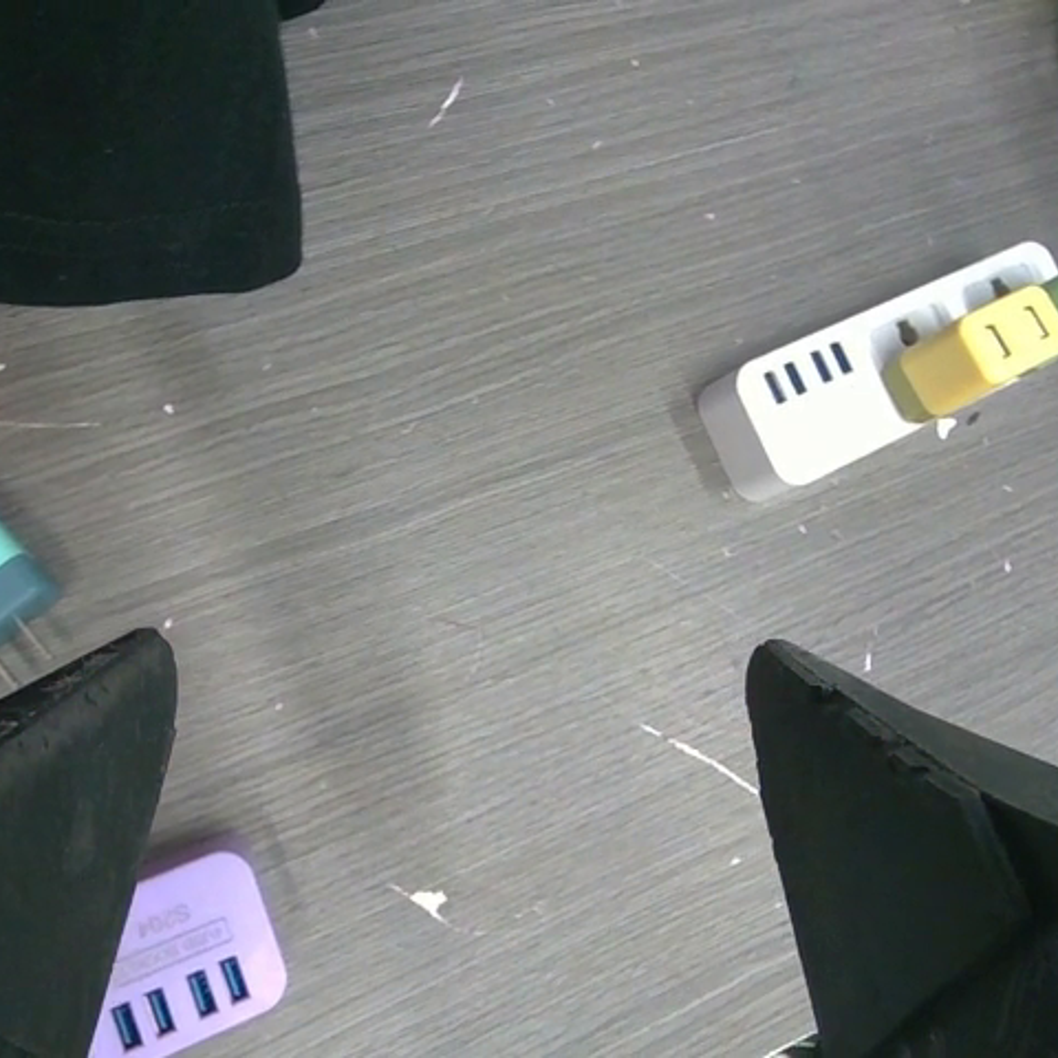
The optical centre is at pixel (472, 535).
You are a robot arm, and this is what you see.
What are the camera-frame x, y, z coordinates of the yellow USB plug, in cm? The axes are x right, y down, z forward. -> (17.7, -6.6, 31.2)
